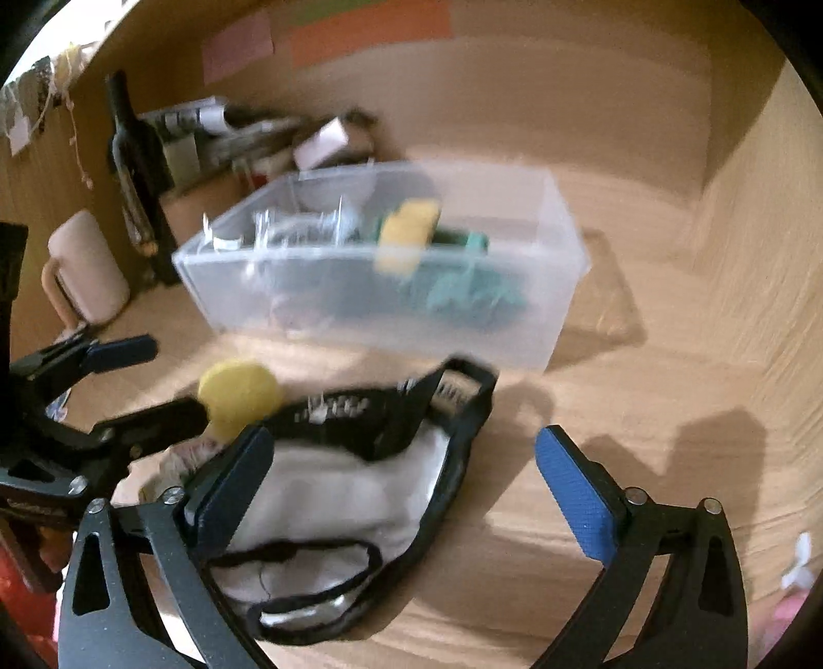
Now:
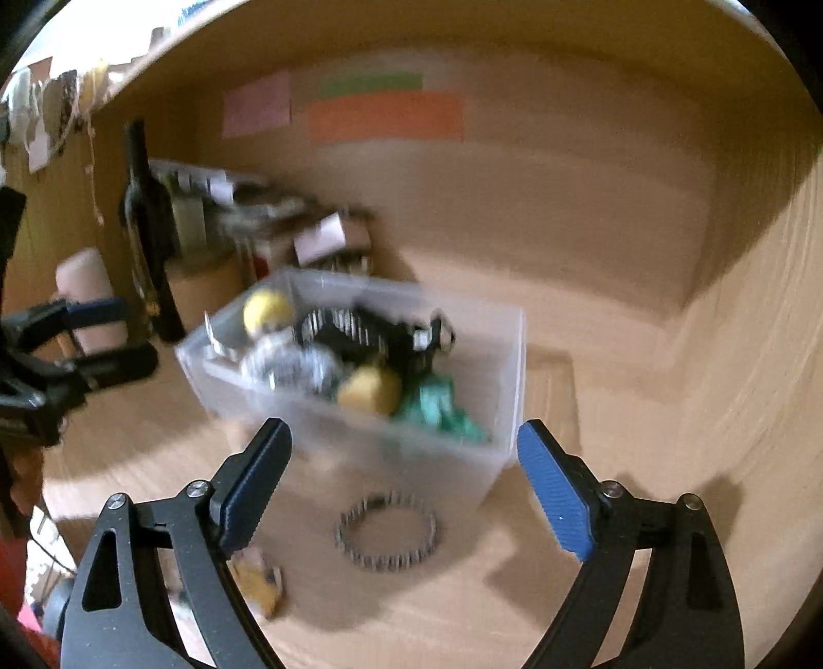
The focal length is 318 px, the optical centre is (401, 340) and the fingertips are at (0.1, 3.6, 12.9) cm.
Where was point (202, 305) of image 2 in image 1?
[199, 216]
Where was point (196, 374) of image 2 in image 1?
[196, 276]
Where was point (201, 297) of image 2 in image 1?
[198, 212]
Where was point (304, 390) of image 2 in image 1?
[321, 245]
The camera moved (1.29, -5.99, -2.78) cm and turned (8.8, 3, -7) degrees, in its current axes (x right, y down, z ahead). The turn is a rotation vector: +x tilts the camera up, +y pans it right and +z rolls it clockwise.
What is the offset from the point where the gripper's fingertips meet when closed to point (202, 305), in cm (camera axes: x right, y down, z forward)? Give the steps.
Same point in image 1: (199, 216)
Lens distortion: too large to triangulate
Estimated depth ≈ 28.1 cm
Right of the camera ≈ -20.7 cm
Down from the camera ≈ -3.6 cm
From the fingertips = (right, down, depth) - fingertips = (-20.7, -3.6, 28.1) - (0.1, 3.6, 12.9) = (-20.8, -7.2, 15.2) cm
Between the fingers? no
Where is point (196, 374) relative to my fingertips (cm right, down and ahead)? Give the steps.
Same point in image 1: (196, 276)
Lens distortion: too large to triangulate
Estimated depth ≈ 20.8 cm
Right of the camera ≈ -15.9 cm
Down from the camera ≈ 2.6 cm
From the fingertips = (right, down, depth) - fingertips = (-15.9, 2.6, 20.8) - (0.1, 3.6, 12.9) = (-16.0, -1.0, 7.9) cm
Between the fingers? no
